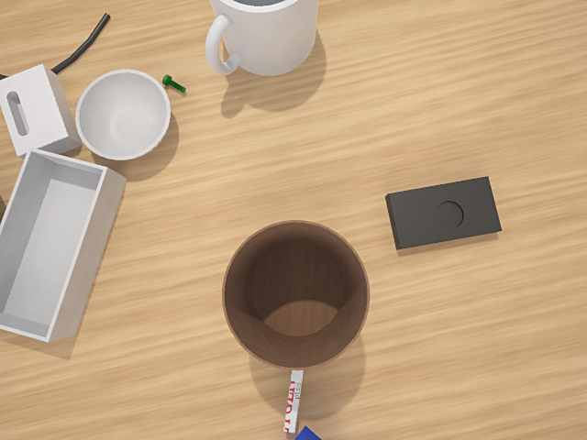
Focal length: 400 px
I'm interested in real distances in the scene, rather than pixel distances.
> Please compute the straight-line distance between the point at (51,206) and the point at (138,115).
11 cm.
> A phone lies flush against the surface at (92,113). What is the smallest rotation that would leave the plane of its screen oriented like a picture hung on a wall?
30°.
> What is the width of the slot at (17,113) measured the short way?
1 cm.
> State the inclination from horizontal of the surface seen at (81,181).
0°.
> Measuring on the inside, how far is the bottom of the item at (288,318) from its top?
10 cm.
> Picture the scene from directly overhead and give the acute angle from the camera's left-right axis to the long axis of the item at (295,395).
82°.
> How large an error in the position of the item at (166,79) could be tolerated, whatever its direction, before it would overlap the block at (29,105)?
9 cm.
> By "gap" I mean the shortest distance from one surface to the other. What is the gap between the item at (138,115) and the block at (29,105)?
1 cm.
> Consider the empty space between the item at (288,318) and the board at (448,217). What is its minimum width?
5 cm.
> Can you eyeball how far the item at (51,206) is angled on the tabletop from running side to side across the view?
75°.
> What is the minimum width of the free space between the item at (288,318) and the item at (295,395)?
1 cm.
